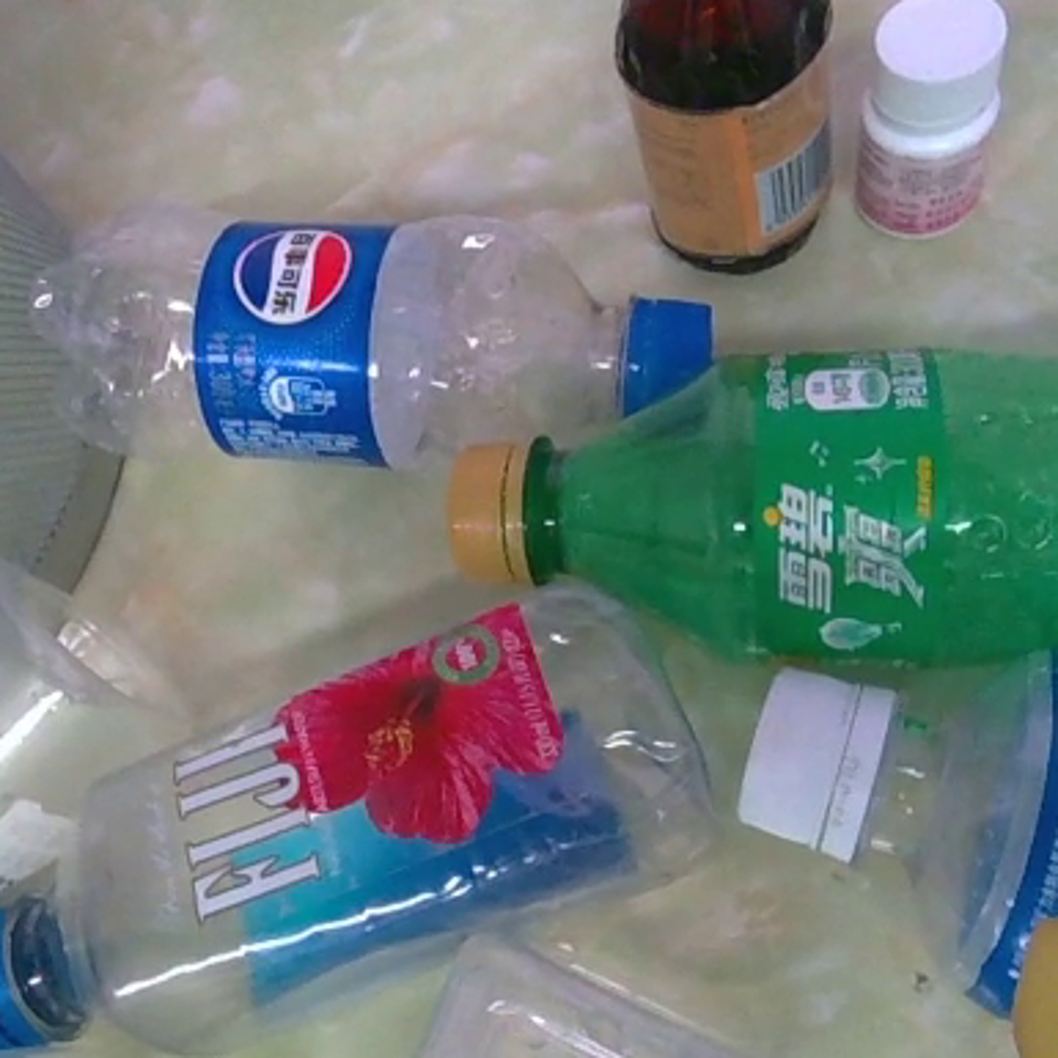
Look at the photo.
Query: Facing the camera, which way do I nudge the yellow-capped green bottle @ (952, 507) so it gets nearer the orange-capped vial, my right or left?
Result: right
Query: A guess about which side of the yellow-capped green bottle @ (952, 507) the blue-capped bottle @ (383, 347) is on turned out incorrect. Which side was guessed, right or left?
Result: right
Query: If a scanner bar swept this photo starting at its right side, which would it pass over sooner, the orange-capped vial or the blue-capped bottle @ (383, 347)?
Result: the orange-capped vial
